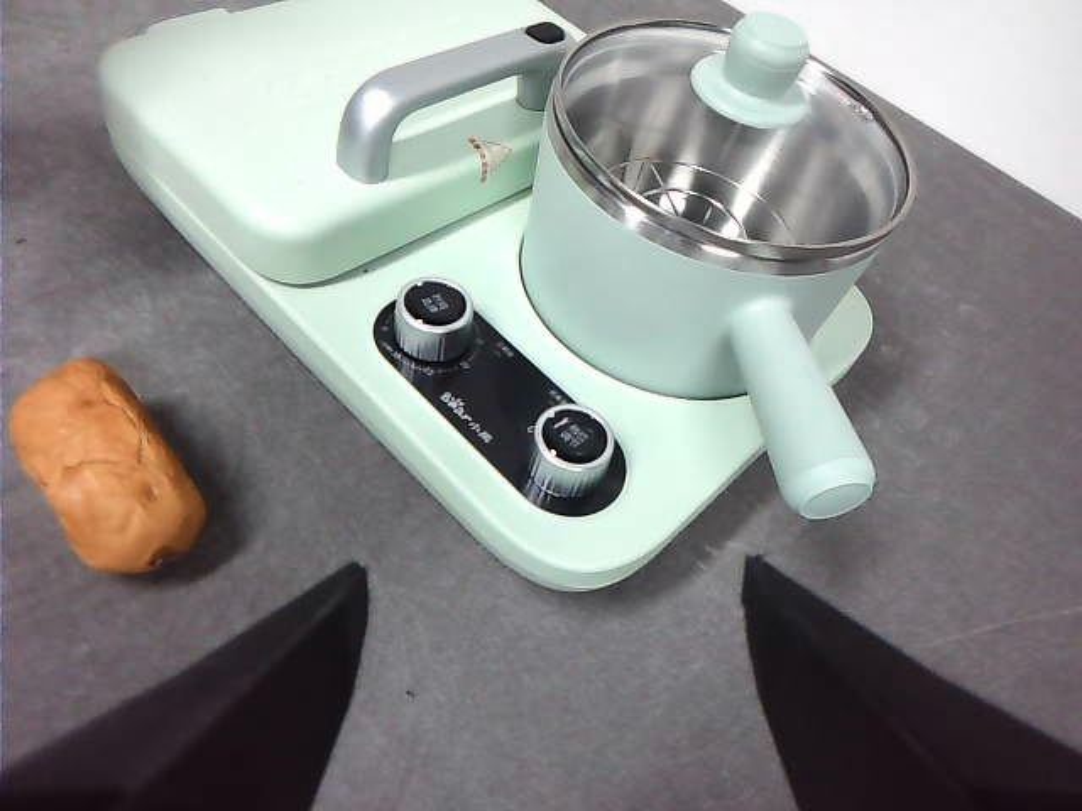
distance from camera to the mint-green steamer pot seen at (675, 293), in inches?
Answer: 12 in or so.
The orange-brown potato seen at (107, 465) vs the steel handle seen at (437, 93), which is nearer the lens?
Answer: It's the orange-brown potato.
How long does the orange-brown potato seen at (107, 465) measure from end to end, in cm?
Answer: Best guess, 9 cm.
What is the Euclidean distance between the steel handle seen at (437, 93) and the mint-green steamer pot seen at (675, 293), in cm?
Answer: About 14 cm.
